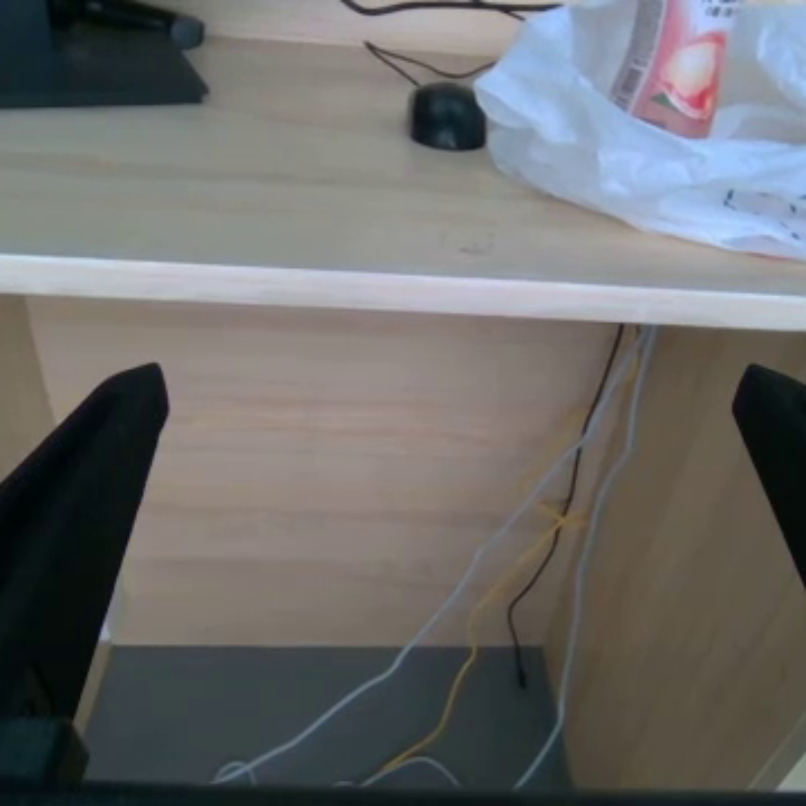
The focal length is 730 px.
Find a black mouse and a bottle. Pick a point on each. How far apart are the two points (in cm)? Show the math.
Black mouse: at (444, 113), depth ≈ 48.0 cm
Bottle: at (668, 79), depth ≈ 42.6 cm
Offset in the image plane ≈ 12.9 cm
Depth offset = 48.0 - 42.6 = 5.4 cm
Total distance = sqrt(offset in the image plane^2 + depth offset^2) = sqrt(12.9^2 + 5.4^2) = 14.0 cm
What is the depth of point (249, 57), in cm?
64.3
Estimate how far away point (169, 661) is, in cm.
121.7
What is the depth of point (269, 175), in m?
0.411
